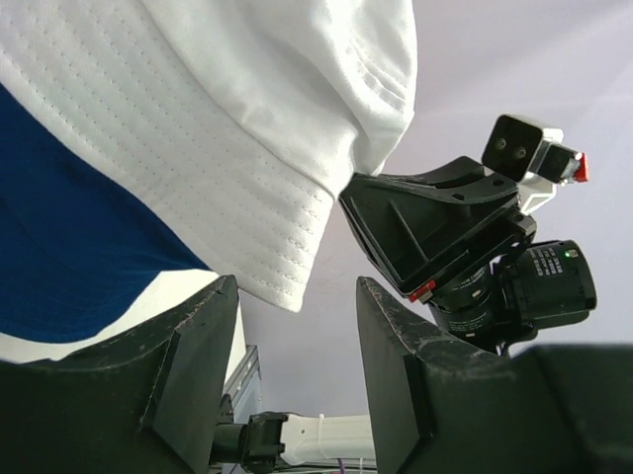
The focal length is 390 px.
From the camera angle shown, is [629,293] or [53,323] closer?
[53,323]

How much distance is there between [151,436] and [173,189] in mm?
112

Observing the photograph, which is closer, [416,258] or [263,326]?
[416,258]

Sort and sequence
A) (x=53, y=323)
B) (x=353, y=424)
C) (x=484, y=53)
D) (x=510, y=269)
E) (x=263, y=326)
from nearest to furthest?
(x=53, y=323), (x=510, y=269), (x=353, y=424), (x=484, y=53), (x=263, y=326)

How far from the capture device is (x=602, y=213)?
755 mm

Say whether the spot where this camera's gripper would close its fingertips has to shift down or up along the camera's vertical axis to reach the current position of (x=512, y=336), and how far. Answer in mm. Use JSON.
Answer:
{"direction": "down", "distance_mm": 65}

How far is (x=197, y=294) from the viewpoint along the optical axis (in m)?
0.12

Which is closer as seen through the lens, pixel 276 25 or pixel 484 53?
pixel 276 25

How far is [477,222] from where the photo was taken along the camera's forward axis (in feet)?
0.81

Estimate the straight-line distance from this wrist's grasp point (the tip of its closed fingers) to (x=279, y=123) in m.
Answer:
0.07

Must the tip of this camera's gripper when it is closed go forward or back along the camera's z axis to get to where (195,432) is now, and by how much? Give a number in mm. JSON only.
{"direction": "back", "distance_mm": 53}

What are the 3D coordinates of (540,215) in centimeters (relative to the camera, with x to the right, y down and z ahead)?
(46.8, -5.1, 77.9)

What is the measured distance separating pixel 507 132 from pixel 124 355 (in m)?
0.29

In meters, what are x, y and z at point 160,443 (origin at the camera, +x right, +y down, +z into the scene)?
(-0.029, 0.040, 0.076)

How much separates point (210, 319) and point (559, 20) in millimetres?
896

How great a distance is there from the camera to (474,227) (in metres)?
0.25

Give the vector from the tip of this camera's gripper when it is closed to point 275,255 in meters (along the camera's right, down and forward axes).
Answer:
(-0.009, -0.011, 0.015)

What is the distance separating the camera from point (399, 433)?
0.07 metres

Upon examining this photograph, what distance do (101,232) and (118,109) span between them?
0.06 meters

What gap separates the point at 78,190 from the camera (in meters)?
0.17

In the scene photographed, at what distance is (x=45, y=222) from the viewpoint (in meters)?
0.17

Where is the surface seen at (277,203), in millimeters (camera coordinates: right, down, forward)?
(-13, -15, 163)

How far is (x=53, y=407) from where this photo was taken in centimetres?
5.0

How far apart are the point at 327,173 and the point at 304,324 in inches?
30.83

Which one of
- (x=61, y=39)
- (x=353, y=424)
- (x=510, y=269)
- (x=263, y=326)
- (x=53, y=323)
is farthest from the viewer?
(x=263, y=326)

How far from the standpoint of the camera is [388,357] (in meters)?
0.08

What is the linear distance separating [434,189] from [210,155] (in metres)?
0.15
